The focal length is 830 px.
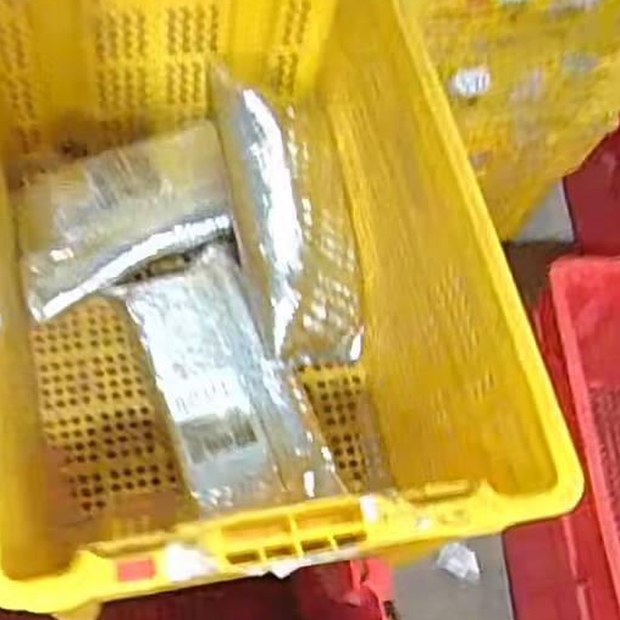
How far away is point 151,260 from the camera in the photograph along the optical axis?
2.866ft

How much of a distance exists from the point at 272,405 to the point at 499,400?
0.792 feet

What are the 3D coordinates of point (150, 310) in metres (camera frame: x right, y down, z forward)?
(-0.159, 0.001, 0.819)

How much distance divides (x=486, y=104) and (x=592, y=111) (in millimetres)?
152

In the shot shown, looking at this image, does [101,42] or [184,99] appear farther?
[184,99]

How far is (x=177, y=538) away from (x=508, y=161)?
78.5 centimetres

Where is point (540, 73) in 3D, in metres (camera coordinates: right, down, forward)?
(0.251, -0.260, 0.984)

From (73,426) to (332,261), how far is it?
313mm

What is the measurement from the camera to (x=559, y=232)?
142.2 centimetres

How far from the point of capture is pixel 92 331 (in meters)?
0.859

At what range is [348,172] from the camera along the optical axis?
0.859m

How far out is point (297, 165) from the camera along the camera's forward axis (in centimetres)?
87.1

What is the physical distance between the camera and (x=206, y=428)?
77.4 cm

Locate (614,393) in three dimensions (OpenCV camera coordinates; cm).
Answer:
(45.2, 12.8, 130.3)

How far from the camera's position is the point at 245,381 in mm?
802

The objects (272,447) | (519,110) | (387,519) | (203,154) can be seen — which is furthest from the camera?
(519,110)

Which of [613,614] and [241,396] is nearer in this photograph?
[241,396]

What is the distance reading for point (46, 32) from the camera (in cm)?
81.1

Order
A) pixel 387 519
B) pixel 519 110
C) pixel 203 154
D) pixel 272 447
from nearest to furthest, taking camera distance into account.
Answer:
pixel 387 519
pixel 272 447
pixel 203 154
pixel 519 110

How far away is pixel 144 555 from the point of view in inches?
19.38

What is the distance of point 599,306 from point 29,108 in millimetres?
710

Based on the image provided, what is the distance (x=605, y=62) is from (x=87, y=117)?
0.584m
